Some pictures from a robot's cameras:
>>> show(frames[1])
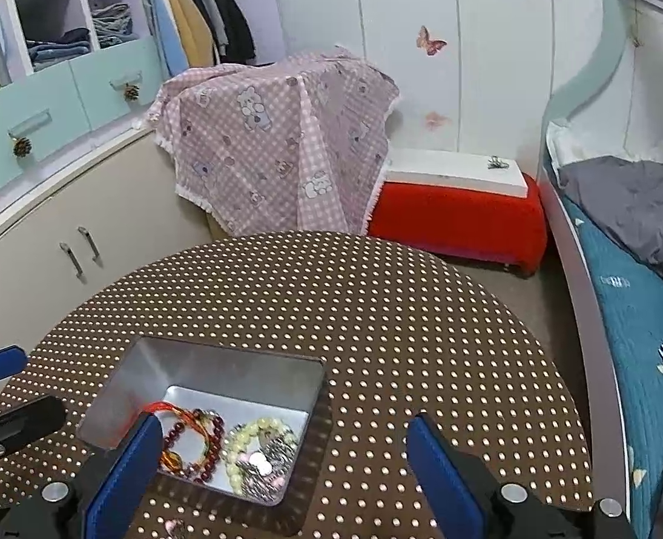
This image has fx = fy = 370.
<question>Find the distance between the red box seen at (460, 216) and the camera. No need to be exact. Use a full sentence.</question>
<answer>The camera is 136 centimeters from the red box seen at (460, 216).</answer>
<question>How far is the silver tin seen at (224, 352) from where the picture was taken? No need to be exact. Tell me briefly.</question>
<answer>23 centimeters, roughly.</answer>
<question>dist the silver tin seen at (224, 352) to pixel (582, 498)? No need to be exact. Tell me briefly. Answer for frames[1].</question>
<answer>Around 27 centimeters, point to point.</answer>
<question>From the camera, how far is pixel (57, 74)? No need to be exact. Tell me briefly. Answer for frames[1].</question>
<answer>70 centimeters.</answer>
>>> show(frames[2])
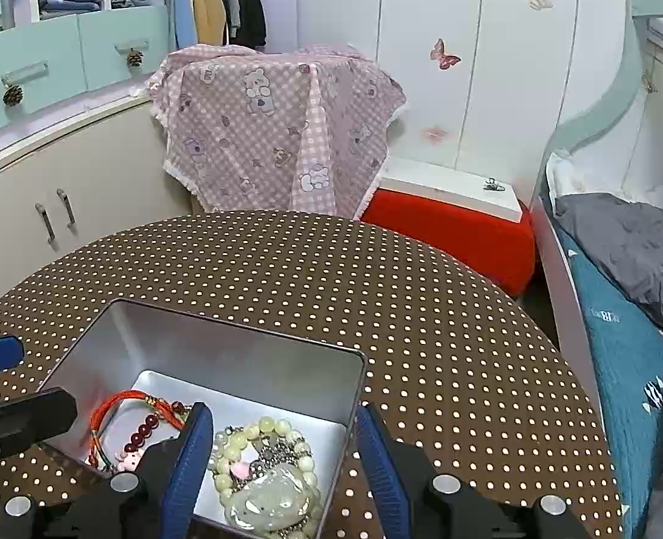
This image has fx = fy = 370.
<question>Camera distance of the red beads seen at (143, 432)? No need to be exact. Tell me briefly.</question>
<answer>Around 18 centimeters.</answer>
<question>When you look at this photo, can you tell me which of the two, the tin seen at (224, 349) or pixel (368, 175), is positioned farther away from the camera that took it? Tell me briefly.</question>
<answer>Pixel (368, 175), it's more distant.</answer>
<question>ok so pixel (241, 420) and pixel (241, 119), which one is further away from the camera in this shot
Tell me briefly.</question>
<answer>Farther: pixel (241, 119)</answer>
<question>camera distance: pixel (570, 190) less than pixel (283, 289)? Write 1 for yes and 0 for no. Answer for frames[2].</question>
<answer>0</answer>
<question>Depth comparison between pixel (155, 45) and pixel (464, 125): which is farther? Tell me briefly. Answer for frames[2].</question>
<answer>Pixel (464, 125) is deeper.</answer>
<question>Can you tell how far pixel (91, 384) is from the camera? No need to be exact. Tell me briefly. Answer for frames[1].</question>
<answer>29 centimeters or so.</answer>
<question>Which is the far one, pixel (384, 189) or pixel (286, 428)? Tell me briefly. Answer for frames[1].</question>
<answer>Pixel (384, 189) is farther.</answer>
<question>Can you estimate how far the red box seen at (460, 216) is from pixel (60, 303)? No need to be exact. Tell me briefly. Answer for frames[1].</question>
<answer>Roughly 133 centimeters.</answer>
